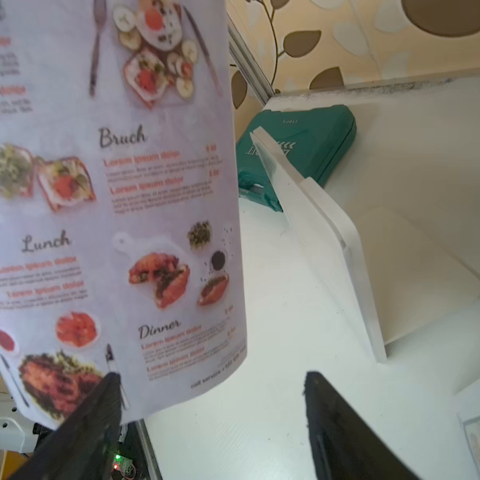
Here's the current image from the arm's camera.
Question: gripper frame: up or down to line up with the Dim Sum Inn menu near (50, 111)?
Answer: Up

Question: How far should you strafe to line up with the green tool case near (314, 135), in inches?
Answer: Right by 6.8 inches

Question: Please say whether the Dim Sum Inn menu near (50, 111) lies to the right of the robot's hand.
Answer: No

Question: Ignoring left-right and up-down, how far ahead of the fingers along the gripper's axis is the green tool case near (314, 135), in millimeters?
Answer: Approx. 414 millimeters

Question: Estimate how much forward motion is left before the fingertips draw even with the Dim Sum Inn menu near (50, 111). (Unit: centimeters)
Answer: Approx. 3.6 centimeters

